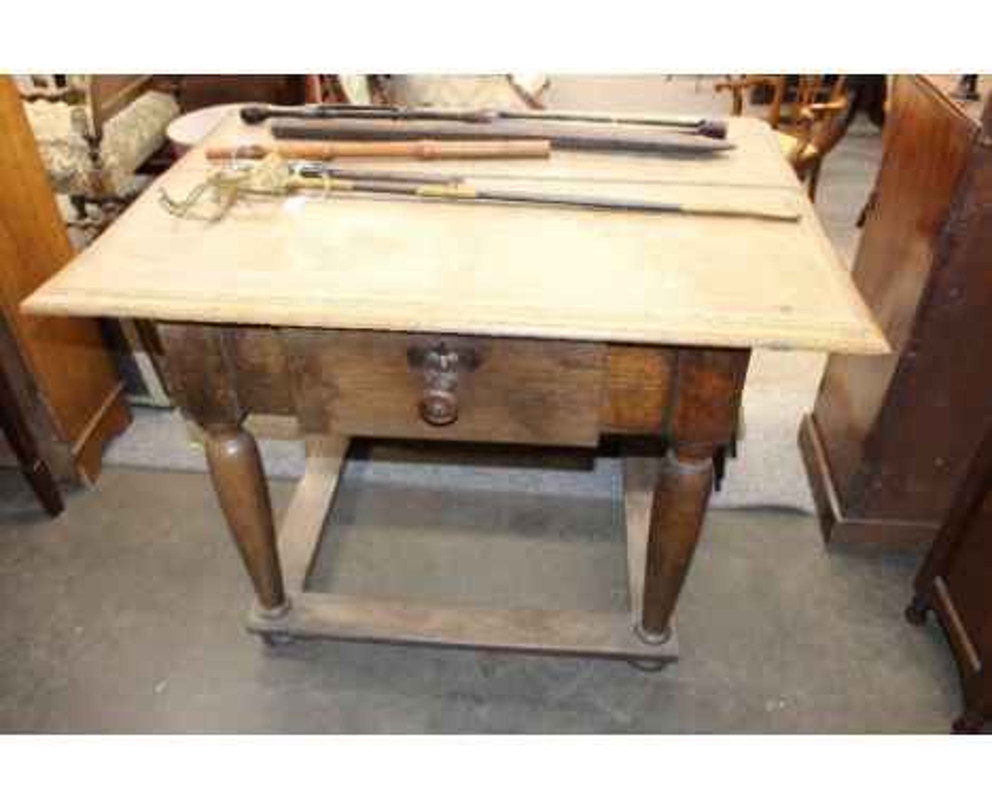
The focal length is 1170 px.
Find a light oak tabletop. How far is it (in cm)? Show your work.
Position in the image: (494, 259)
Edges: (30, 297), (844, 265)
Apparent span = sqrt((844 - 30)^2 + (297 - 265)^2) = 815 px
Physical span: about 103.3 cm
Depth = focal length * physical span / apparent span = 1170 * 103.3 / 815 = 148.3 cm
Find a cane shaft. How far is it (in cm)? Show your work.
Position in the image: (393, 149)
Edges: (206, 153), (550, 149)
Apparent span = sqrt((550 - 206)^2 + (153 - 149)^2) = 344 px
Physical span: about 51.1 cm
Depth = focal length * physical span / apparent span = 1170 * 51.1 / 344 = 173.8 cm
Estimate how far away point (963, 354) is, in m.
1.87
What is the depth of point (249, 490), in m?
1.70
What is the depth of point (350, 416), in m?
1.55
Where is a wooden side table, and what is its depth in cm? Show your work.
Position in the image: (473, 352)
Edges: (28, 308), (874, 333)
Apparent span = sqrt((874 - 28)^2 + (333 - 308)^2) = 846 px
Physical span: about 109.4 cm
Depth = focal length * physical span / apparent span = 1170 * 109.4 / 846 = 151.3 cm
